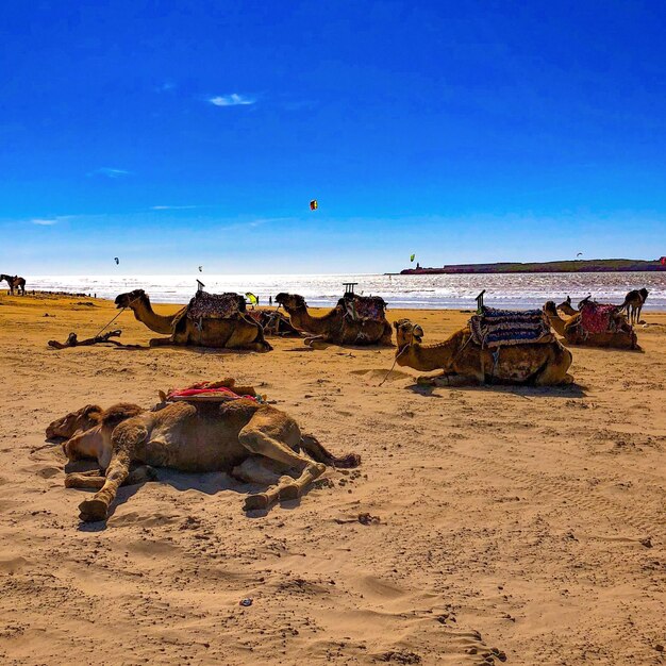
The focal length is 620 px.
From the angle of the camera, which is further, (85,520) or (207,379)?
(207,379)

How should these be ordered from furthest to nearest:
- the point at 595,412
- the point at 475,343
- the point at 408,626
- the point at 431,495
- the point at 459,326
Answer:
the point at 459,326, the point at 475,343, the point at 595,412, the point at 431,495, the point at 408,626

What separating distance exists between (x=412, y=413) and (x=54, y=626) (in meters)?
5.48

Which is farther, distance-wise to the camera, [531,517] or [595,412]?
[595,412]

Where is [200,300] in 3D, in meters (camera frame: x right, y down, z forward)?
(-3.15, -0.77, 14.67)

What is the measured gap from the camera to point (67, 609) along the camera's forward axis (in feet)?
10.9

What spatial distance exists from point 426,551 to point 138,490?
2.43m

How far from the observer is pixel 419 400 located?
8.94 meters

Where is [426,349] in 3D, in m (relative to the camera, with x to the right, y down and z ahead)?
(1.60, 0.28, 10.56)

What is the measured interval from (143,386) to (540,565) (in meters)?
7.00

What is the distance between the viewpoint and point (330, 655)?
3.00m

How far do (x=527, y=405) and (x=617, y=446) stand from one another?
85.3 inches

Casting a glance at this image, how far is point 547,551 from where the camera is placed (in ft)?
13.6

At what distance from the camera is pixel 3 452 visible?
5.97m

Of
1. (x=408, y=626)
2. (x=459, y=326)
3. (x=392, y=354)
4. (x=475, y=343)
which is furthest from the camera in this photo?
(x=459, y=326)

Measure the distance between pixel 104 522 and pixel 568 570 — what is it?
3212 millimetres

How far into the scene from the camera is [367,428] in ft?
24.0

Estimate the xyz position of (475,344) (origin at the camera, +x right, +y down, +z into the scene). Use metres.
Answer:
(2.38, 0.19, 10.34)

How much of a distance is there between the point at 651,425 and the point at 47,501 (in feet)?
22.0

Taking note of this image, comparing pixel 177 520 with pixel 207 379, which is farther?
pixel 207 379

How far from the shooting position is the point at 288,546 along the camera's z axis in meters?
4.15

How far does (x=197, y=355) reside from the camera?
43.7 feet

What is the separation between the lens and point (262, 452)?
17.4 ft
